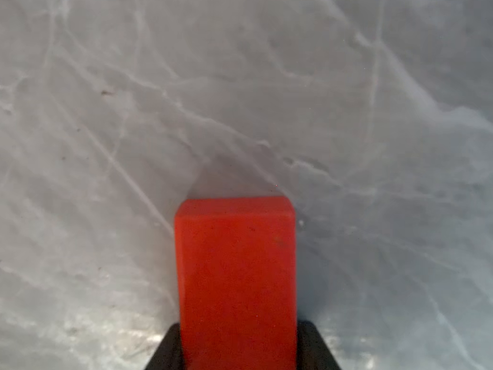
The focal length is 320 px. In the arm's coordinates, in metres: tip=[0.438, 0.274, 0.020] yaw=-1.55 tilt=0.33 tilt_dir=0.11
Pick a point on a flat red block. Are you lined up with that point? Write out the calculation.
Flat red block: at (236, 274)
Going straight down, the gripper lands at: (239, 339)
Offset right in the picture ~ -0.001 m
Offset up in the picture ~ 0.024 m
Picture right, in the arm's axes = (cos(yaw), sin(yaw)) = (cos(-1.55), sin(-1.55)) = (0.021, -1.000)
Picture up, in the arm's axes = (-sin(yaw), cos(yaw)) = (1.000, 0.021)
Move = offset right * picture right + offset up * picture up = -0.001 * (0.021, -1.000) + 0.024 * (1.000, 0.021) = (0.024, 0.002) m
Target = tip + move = (0.438, 0.274) + (0.024, 0.002) = (0.462, 0.276) m
Length of the move = sqrt(0.024**2 + 0.002**2) = 0.024 m
Lined up (within 0.02 m)? 0.024 >= 0.02, so no
